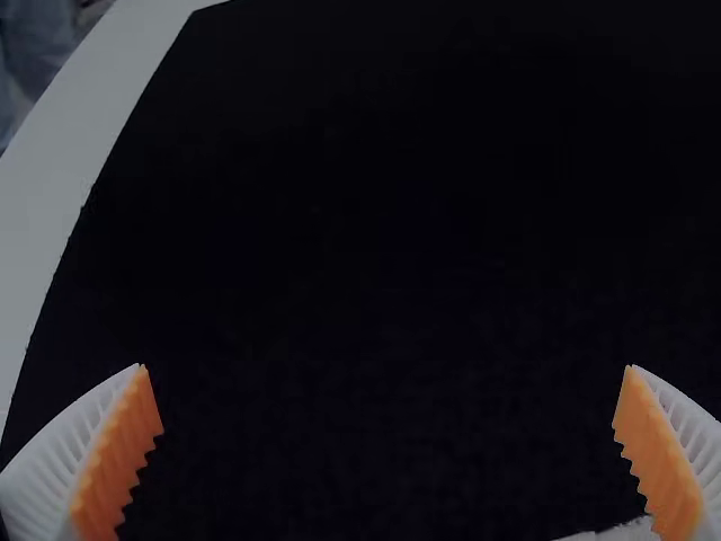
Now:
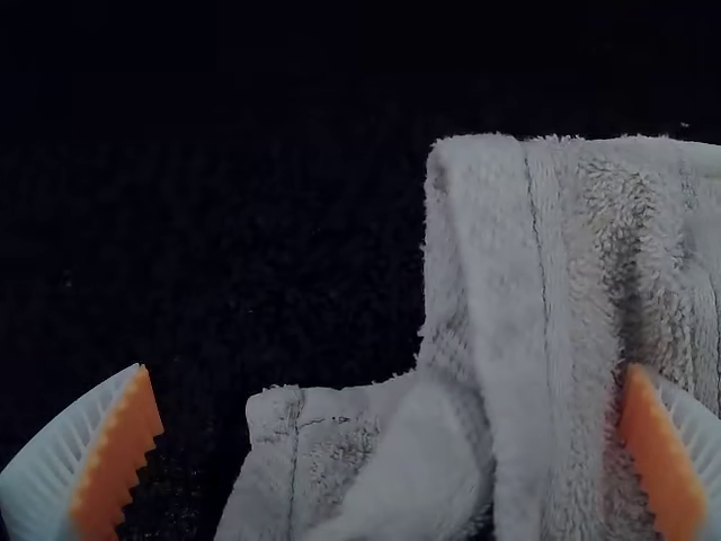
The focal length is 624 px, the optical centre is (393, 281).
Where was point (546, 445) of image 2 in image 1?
out of view
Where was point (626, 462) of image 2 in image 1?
out of view
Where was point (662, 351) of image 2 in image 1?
out of view
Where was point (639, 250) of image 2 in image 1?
out of view
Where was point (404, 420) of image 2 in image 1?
out of view
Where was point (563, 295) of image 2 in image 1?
out of view
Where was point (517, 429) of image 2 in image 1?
out of view
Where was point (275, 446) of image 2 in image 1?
out of view
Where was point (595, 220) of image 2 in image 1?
out of view
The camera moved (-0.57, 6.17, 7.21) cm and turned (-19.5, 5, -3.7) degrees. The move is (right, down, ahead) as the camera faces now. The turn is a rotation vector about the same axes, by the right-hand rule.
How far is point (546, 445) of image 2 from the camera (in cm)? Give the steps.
Same point in image 1: out of view, so can't triangulate
Depth ~ 11.5 cm
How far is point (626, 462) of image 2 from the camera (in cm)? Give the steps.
Same point in image 1: out of view, so can't triangulate
Depth ~ 12.0 cm
